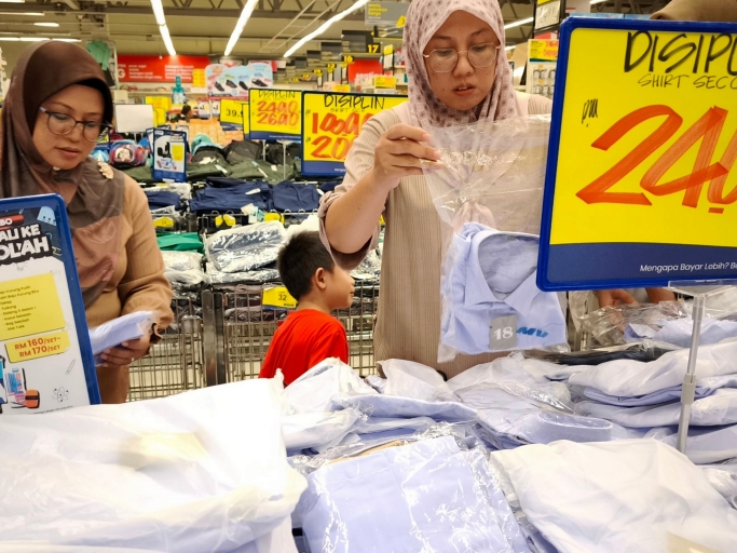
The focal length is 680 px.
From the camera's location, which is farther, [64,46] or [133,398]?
[133,398]

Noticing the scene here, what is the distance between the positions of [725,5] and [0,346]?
1755 millimetres

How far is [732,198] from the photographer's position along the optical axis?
1177 mm

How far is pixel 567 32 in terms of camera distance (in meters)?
1.06

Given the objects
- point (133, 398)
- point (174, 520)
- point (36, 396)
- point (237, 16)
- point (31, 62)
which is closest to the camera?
point (174, 520)

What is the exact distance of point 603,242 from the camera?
1159mm

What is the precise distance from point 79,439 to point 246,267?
7.84 feet

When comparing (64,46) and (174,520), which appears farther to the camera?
(64,46)

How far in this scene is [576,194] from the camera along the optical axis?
1.13 m

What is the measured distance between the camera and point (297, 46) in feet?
94.0

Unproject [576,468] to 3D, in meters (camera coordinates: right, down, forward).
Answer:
(0.32, 0.29, 1.03)

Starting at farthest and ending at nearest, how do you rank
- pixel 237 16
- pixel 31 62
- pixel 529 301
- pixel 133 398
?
pixel 237 16
pixel 133 398
pixel 31 62
pixel 529 301

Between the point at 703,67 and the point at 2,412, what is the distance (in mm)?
1243

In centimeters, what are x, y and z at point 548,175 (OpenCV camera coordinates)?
(29, -16, 111)

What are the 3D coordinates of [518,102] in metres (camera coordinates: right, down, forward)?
(0.41, -0.47, 1.89)

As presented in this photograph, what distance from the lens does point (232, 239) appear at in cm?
355

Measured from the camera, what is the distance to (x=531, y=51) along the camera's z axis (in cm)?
1029

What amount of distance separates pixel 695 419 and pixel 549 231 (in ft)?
1.49

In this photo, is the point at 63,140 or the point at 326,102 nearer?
the point at 63,140

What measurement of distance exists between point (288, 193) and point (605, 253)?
4.54 m

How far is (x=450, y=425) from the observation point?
1.24 metres

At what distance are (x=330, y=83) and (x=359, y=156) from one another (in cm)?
2005

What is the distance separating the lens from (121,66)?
98.9 feet
